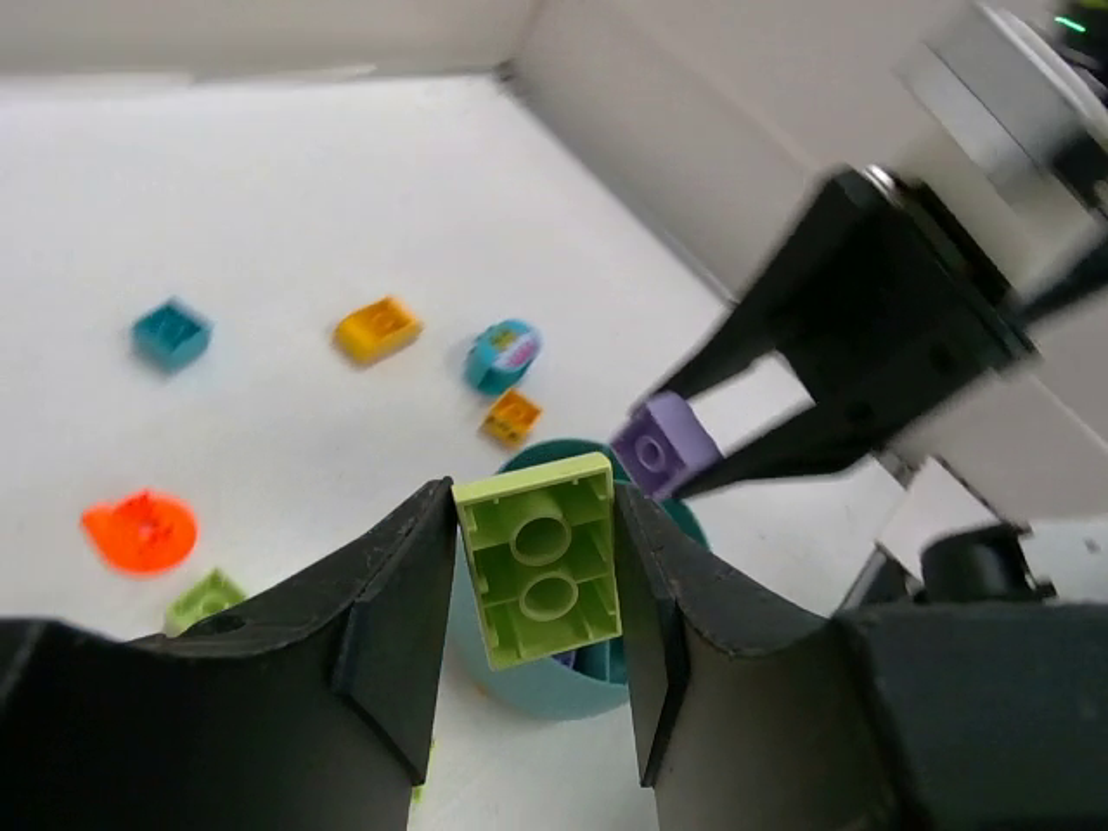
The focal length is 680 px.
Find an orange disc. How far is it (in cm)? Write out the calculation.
Location: (144, 535)
Edges: (131, 497), (154, 572)
Apparent size = √((154 - 131)² + (572 - 497)²) = 78 px
True size ≈ 4.3 cm
Depth = focal length · true size / apparent size = 680 · 4.3 / 78 = 37.5 cm
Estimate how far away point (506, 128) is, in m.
0.78
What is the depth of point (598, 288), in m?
0.67
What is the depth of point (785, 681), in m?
0.04
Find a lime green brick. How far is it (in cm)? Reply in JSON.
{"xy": [537, 523], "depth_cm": 14.7}
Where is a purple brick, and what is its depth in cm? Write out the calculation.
Location: (663, 445)
Edges: (636, 410), (688, 479)
Apparent size = √((688 - 636)² + (479 - 410)²) = 86 px
True size ≈ 3.4 cm
Depth = focal length · true size / apparent size = 680 · 3.4 / 86 = 26.9 cm
